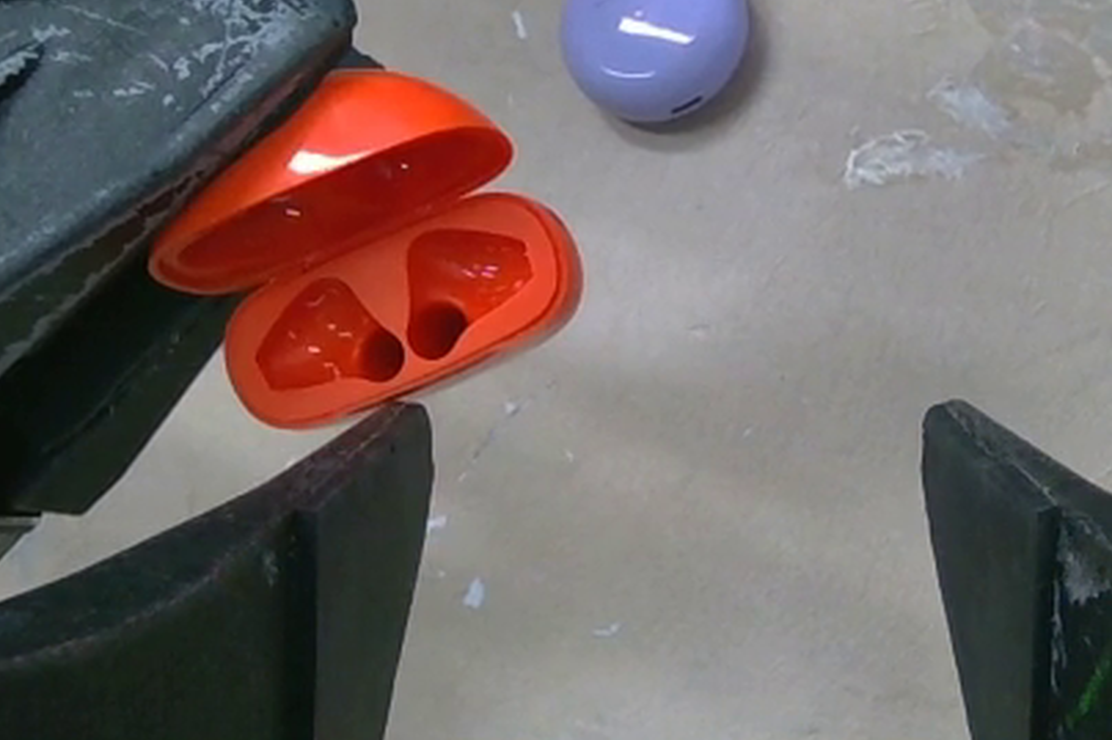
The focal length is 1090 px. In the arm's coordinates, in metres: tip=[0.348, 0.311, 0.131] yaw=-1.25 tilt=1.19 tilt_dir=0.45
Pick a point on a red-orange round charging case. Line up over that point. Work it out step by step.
Red-orange round charging case: at (386, 276)
Going straight down, the gripper lands at: (828, 505)
Gap right in the image ≈ -0.030 m
Gap up in the image ≈ 0.017 m
Image right, in the arm's axes = (cos(yaw), sin(yaw)) = (cos(-1.25), sin(-1.25)) = (0.315, -0.949)
Image up, in the arm's axes = (-sin(yaw), cos(yaw)) = (0.949, 0.315)
Move = gap right × image right + gap up × image up = -0.030 × (0.315, -0.949) + 0.017 × (0.949, 0.315) = (0.007, 0.034) m
Target = tip + move = (0.348, 0.311) + (0.007, 0.034) = (0.355, 0.345) m
Distance to move = √(0.007² + 0.034²) = 0.035 m
Lined up to begin with (within 0.02 m)? 0.035 ≥ 0.02, so no
